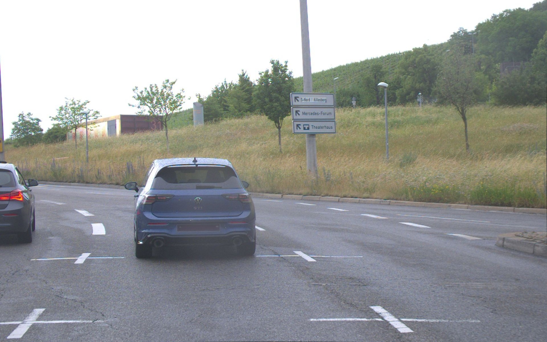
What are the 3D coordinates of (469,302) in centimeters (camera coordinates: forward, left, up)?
(991, -200, -136)

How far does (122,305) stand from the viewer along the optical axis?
32.9 ft

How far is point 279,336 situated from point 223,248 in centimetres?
508

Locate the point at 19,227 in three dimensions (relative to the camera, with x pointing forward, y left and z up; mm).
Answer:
(15884, 4110, -959)

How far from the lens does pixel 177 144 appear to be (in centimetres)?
6559

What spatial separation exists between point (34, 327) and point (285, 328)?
230cm

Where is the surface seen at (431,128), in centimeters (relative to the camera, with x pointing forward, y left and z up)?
(5965, -976, 239)

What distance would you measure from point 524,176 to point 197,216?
17.9 metres

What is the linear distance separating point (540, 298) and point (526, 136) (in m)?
42.0

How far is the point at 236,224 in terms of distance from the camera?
13.2 m

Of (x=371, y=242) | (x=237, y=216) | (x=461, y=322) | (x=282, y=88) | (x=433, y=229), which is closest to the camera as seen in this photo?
(x=461, y=322)

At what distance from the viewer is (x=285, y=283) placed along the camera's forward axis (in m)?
11.6

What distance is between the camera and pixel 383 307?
381 inches

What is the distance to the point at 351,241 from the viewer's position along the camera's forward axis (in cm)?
1674

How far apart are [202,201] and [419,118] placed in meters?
52.0

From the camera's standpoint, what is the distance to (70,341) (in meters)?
8.23

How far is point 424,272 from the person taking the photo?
1256 cm

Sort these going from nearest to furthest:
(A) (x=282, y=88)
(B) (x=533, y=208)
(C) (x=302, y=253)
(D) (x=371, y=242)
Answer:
(C) (x=302, y=253) → (D) (x=371, y=242) → (B) (x=533, y=208) → (A) (x=282, y=88)

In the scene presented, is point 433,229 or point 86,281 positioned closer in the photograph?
point 86,281

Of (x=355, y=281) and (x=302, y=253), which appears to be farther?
(x=302, y=253)

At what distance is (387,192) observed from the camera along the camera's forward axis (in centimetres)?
3089

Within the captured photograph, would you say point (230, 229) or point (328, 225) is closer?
point (230, 229)

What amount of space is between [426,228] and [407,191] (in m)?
10.1
